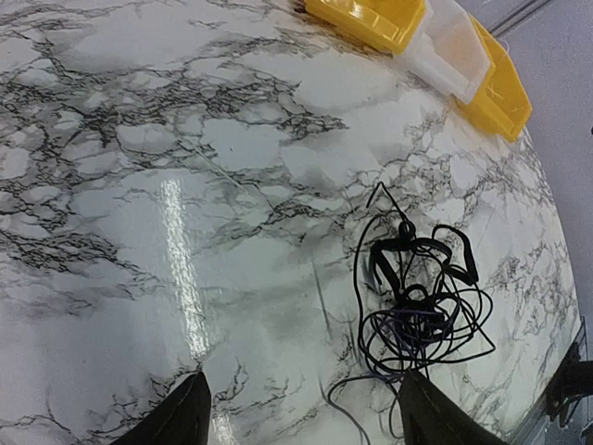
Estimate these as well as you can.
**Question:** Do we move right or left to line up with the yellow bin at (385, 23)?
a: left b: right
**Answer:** b

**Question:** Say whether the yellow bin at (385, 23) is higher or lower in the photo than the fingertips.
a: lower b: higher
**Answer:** b

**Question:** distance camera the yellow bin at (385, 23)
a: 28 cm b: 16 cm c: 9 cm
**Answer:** a

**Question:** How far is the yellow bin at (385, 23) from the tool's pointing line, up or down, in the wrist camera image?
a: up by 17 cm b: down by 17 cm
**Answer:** a

